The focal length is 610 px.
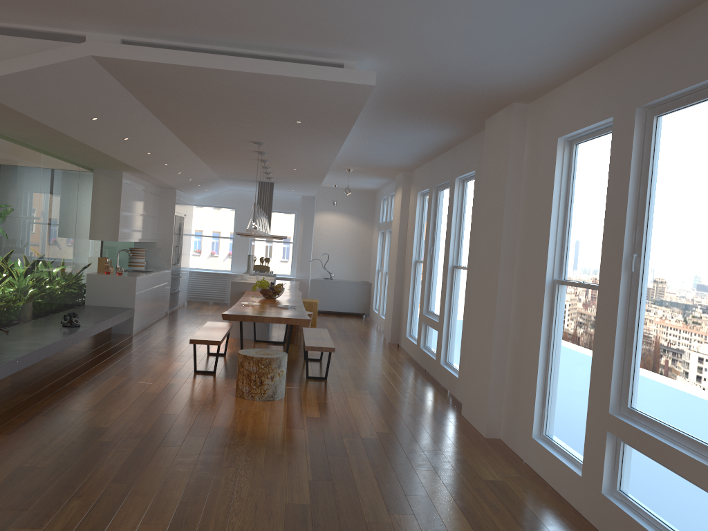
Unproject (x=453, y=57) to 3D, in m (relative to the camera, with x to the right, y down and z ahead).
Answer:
(0.63, -1.32, 3.89)

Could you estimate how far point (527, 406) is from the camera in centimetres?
449

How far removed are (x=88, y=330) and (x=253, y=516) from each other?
419cm

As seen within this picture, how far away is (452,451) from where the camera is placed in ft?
14.9

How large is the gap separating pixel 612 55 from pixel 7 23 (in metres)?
3.75

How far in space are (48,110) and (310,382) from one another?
3.55 m

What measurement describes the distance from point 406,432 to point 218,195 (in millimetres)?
9806

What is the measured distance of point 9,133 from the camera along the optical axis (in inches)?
225

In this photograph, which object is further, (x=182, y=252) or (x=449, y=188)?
(x=182, y=252)

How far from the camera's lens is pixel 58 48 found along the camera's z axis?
3.80 metres

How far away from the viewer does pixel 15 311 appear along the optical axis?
6375 mm

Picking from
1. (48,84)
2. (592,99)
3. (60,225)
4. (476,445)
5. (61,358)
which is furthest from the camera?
(60,225)

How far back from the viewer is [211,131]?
20.4ft

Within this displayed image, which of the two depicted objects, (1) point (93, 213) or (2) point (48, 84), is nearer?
(2) point (48, 84)

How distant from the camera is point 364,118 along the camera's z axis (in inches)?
233

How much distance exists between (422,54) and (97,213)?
20.2ft

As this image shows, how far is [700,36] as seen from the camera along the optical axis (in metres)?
2.84

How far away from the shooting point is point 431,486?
3846mm

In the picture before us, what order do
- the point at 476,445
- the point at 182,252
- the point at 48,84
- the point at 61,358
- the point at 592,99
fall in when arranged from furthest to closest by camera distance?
the point at 182,252, the point at 61,358, the point at 476,445, the point at 48,84, the point at 592,99

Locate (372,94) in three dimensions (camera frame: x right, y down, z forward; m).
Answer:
(0.15, -1.39, 4.97)

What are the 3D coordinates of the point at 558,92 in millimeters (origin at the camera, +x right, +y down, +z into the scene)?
(1450, -1230, 4353)

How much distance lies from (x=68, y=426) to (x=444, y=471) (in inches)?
107

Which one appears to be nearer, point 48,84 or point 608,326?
point 608,326
